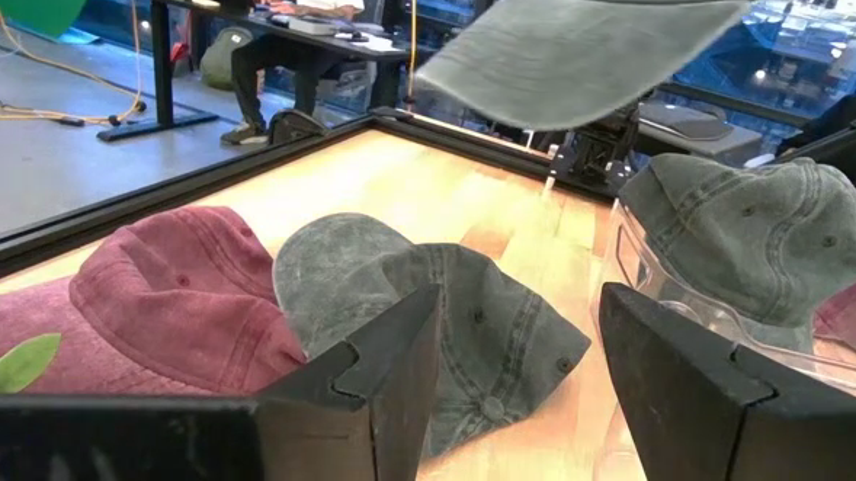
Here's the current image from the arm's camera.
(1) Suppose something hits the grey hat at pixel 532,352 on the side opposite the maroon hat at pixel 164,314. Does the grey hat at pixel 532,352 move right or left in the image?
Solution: Left.
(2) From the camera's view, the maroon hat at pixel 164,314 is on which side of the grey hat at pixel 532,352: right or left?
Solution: Left.
